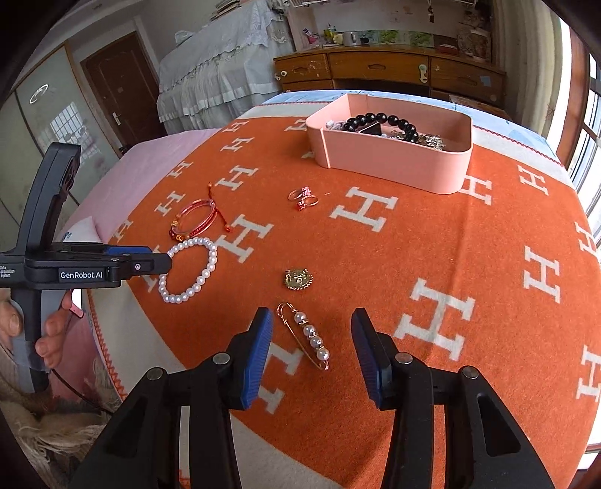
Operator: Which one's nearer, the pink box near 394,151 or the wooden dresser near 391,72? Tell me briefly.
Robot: Should be the pink box.
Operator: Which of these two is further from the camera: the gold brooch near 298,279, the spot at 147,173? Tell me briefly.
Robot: That would be the spot at 147,173.
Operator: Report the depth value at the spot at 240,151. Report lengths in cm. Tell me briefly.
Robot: The spot at 240,151 sits about 31.7 centimeters away.
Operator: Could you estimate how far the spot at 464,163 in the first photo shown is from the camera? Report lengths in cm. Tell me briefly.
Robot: It's about 15.4 centimeters away.
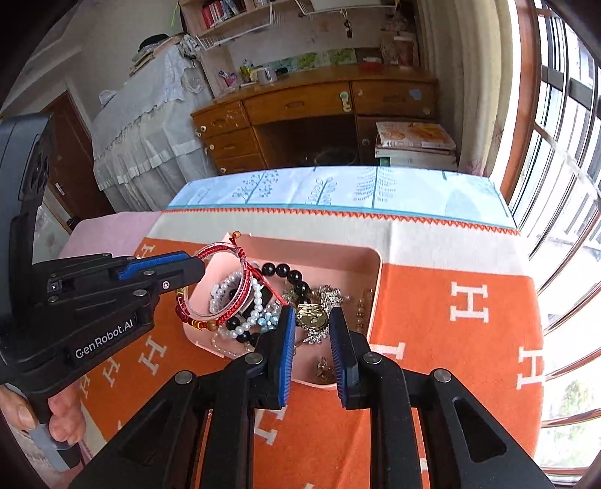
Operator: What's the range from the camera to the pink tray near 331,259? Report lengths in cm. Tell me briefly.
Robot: It's roughly 23.5 centimeters from the lens.
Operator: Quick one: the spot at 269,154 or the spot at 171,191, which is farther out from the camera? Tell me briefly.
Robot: The spot at 171,191, I'd say.
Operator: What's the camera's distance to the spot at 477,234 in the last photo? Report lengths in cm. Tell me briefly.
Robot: 23.3 centimeters from the camera.
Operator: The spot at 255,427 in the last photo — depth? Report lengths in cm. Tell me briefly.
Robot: About 16.6 centimeters from the camera.
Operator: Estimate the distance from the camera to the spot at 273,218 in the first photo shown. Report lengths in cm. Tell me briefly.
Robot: Roughly 20.7 centimeters from the viewpoint.
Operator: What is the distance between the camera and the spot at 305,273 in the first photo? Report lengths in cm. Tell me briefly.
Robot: Looks like 16.1 centimeters.
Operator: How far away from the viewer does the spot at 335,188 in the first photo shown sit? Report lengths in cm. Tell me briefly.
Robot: It's about 21.3 centimeters away.
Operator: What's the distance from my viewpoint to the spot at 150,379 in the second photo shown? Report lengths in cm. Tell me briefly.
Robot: About 21.0 centimeters.
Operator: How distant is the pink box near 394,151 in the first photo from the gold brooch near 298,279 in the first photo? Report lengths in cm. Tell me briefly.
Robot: My estimate is 13.7 centimeters.
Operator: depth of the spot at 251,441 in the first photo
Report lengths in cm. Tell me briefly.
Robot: Its depth is about 10.5 centimeters.
